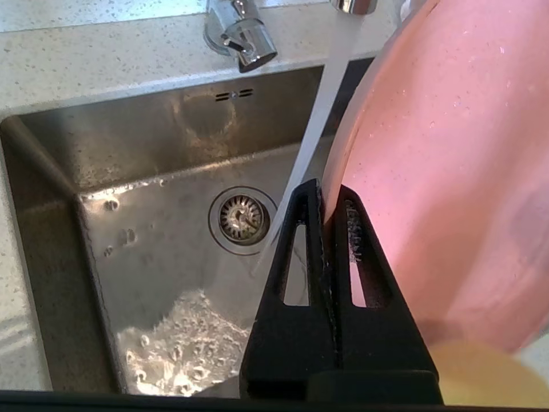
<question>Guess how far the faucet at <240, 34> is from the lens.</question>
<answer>38.4 centimetres.</answer>
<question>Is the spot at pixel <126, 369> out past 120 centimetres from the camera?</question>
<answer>No.</answer>
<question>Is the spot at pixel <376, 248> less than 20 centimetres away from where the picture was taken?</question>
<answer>Yes.</answer>
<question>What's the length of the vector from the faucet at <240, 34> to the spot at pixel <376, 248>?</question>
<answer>34.7 centimetres.</answer>
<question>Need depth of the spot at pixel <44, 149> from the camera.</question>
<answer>44.2 centimetres.</answer>
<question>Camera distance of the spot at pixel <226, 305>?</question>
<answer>56.7 centimetres.</answer>
